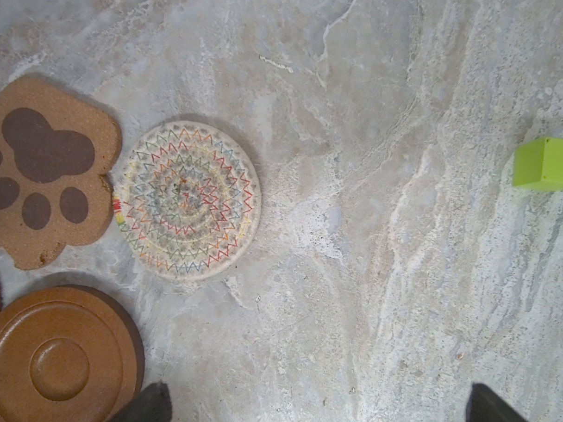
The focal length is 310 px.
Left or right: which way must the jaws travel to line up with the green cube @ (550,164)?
right
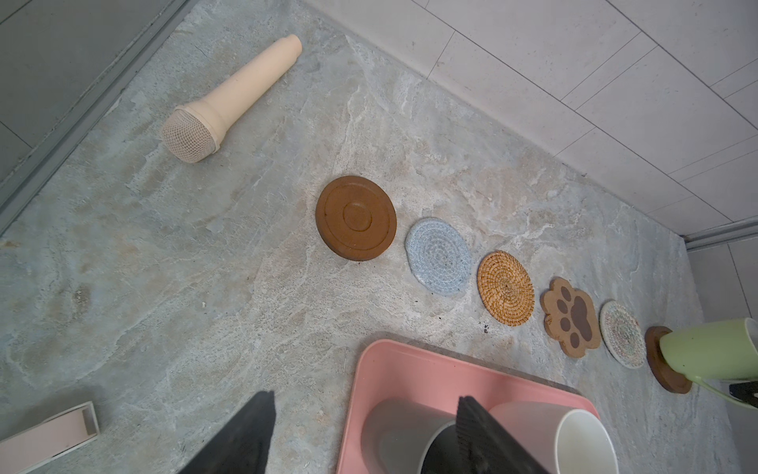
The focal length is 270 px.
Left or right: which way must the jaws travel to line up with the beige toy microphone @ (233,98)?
left
